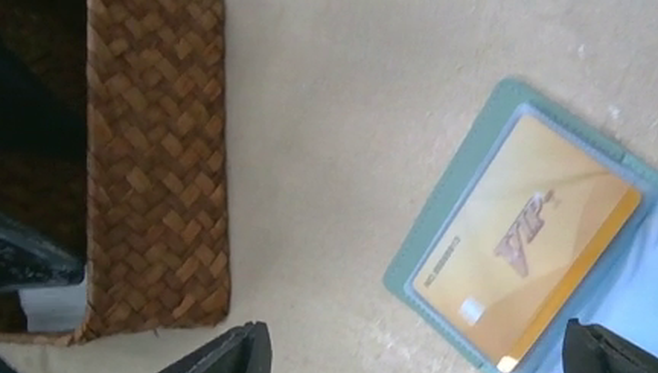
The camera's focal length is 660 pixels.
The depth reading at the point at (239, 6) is 36 cm.
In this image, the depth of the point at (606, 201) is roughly 22 cm.
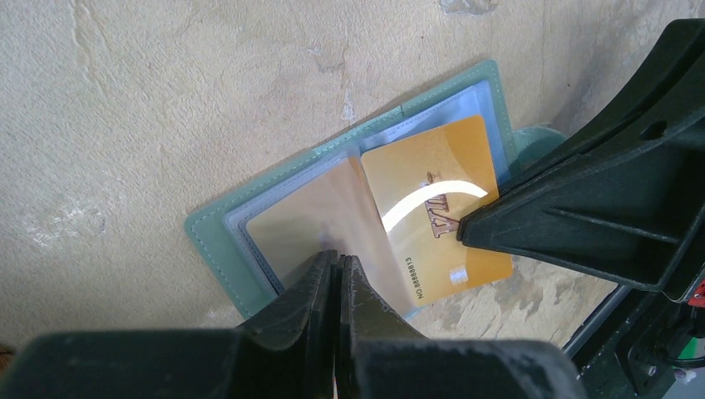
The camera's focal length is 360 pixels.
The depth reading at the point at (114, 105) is 12 cm.
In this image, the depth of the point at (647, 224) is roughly 14 cm.
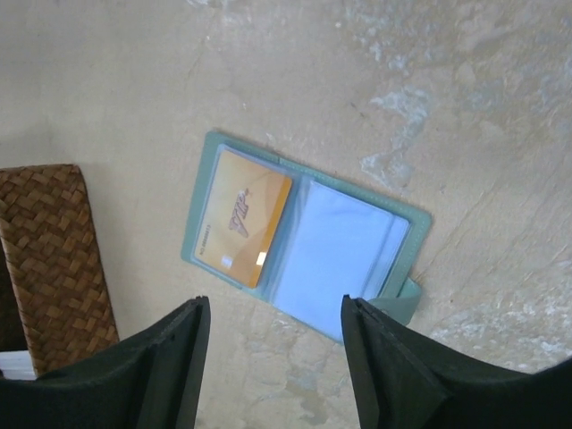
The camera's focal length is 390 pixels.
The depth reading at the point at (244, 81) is 26 cm.
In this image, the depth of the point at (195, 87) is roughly 28 cm.
